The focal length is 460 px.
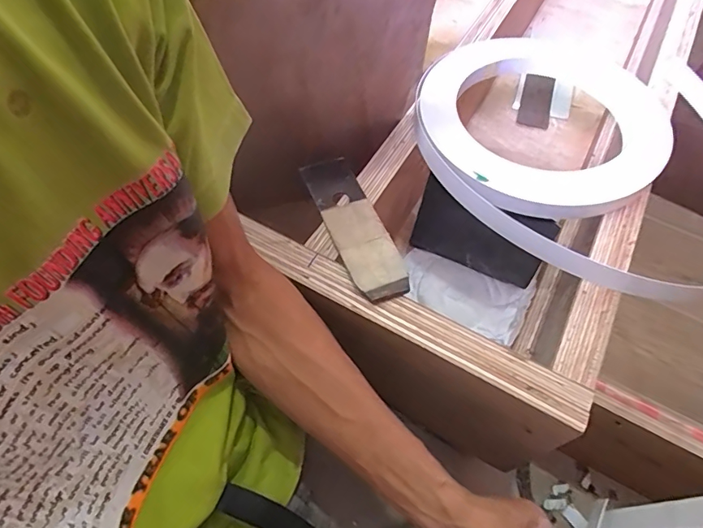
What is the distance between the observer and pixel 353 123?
20.07 inches

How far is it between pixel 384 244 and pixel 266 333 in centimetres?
13.9

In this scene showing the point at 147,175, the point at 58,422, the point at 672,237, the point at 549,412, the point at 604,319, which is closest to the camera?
the point at 147,175

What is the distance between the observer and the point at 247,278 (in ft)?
1.148

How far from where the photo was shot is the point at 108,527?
0.951ft

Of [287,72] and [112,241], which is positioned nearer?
[112,241]

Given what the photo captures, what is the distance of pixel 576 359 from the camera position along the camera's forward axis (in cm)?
37.8

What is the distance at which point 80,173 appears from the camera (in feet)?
0.634

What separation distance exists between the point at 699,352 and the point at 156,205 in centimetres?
95.6

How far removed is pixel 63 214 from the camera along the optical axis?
194mm

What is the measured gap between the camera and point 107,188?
0.670 feet

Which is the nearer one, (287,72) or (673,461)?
(287,72)

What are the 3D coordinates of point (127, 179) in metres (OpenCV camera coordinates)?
(-0.102, -0.039, 0.210)

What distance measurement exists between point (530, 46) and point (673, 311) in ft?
2.009

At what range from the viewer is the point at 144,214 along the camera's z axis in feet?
0.757

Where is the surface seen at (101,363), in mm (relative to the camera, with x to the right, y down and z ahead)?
(-141, 56, 260)

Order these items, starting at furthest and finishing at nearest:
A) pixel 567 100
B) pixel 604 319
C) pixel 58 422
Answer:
pixel 567 100 → pixel 604 319 → pixel 58 422

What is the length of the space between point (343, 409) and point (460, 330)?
118mm

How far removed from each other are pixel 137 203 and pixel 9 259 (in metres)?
0.059

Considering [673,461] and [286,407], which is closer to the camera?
[286,407]

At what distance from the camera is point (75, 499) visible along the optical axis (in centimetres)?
27.3

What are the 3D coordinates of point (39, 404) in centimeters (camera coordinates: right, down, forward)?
(-15.8, 7.1, 23.4)

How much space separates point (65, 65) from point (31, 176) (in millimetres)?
45
